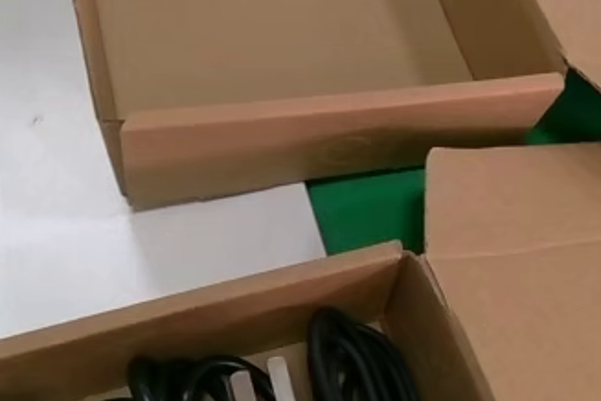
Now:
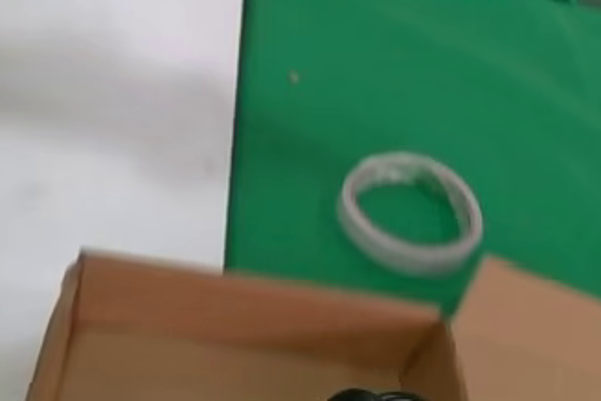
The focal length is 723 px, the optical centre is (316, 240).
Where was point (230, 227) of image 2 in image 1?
out of view
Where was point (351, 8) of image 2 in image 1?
out of view
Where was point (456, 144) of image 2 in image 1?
out of view
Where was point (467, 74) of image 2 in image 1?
out of view
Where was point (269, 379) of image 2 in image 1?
out of view
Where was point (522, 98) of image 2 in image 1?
out of view
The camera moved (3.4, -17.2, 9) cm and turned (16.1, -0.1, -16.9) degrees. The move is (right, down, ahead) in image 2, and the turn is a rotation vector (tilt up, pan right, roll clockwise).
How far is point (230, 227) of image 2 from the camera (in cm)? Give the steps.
In image 1: out of view, so can't triangulate
Depth by eye: about 43.0 cm
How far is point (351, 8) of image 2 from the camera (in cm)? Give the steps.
In image 1: out of view, so can't triangulate
Depth by eye: about 61.6 cm
